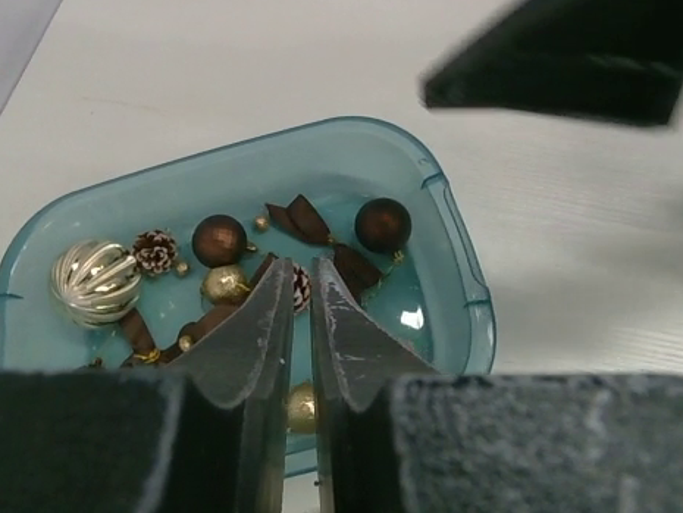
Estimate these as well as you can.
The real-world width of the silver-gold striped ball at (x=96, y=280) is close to 6.8 centimeters.
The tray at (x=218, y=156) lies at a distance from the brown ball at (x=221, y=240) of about 7.0 centimeters.
